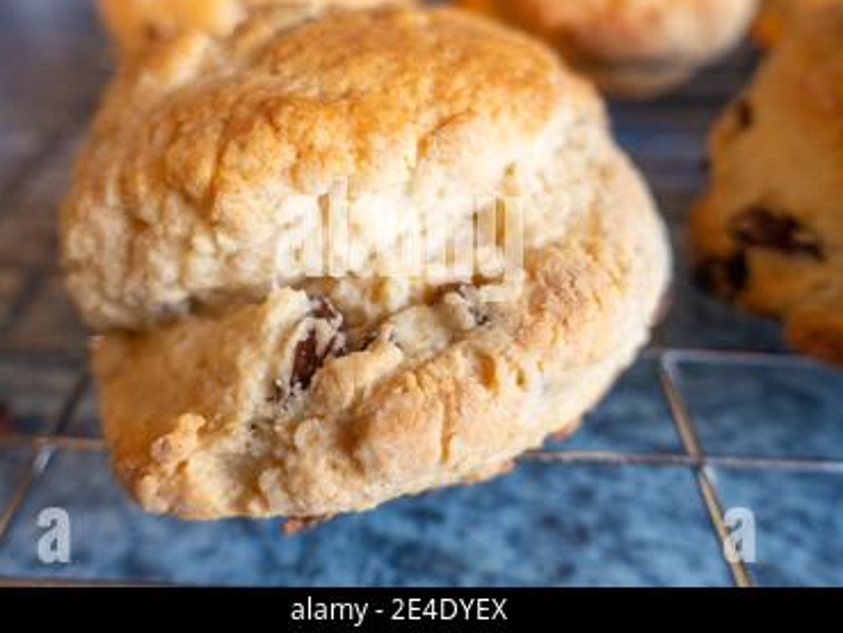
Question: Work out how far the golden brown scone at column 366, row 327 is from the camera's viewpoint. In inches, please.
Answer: Estimated at 6.2 in.

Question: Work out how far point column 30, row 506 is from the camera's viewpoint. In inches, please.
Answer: Estimated at 6.9 in.

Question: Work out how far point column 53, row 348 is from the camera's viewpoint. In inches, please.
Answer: Estimated at 7.9 in.

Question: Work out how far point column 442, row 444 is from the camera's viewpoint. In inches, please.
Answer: Estimated at 5.9 in.

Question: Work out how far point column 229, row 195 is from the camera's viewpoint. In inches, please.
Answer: Estimated at 6.1 in.

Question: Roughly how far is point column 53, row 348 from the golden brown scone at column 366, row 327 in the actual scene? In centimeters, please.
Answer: Somewhere around 6.2 cm.

